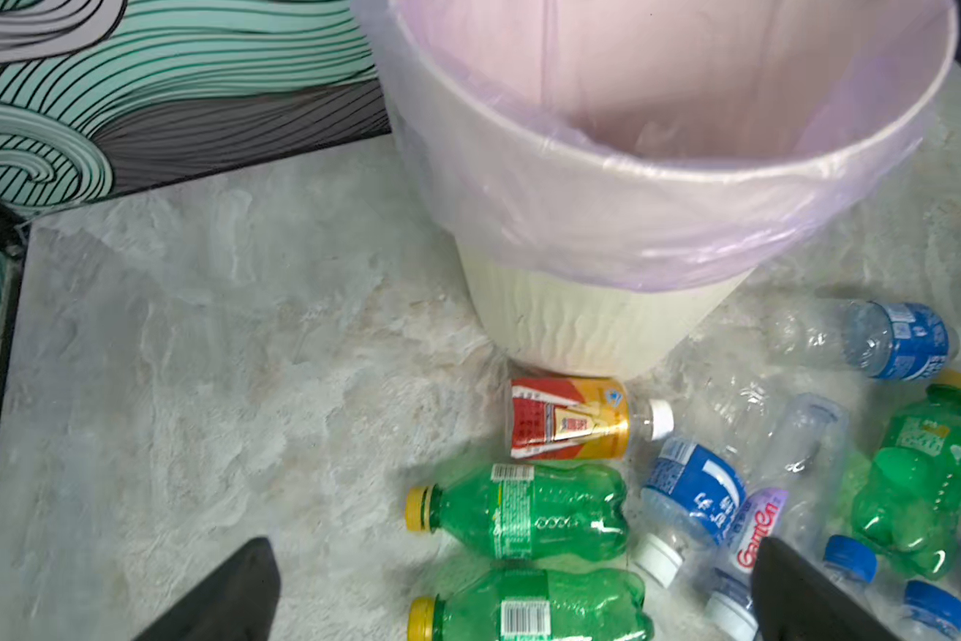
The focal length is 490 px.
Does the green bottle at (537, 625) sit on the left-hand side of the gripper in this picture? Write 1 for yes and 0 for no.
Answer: 0
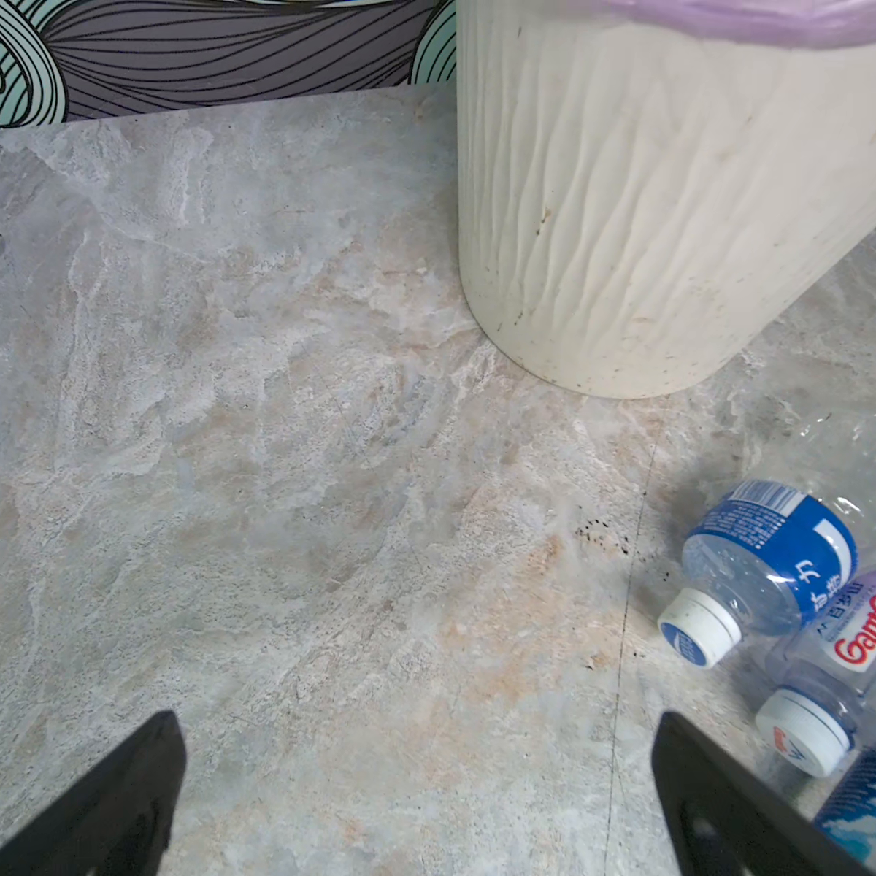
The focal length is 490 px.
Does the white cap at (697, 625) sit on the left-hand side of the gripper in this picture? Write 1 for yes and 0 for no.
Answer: 0
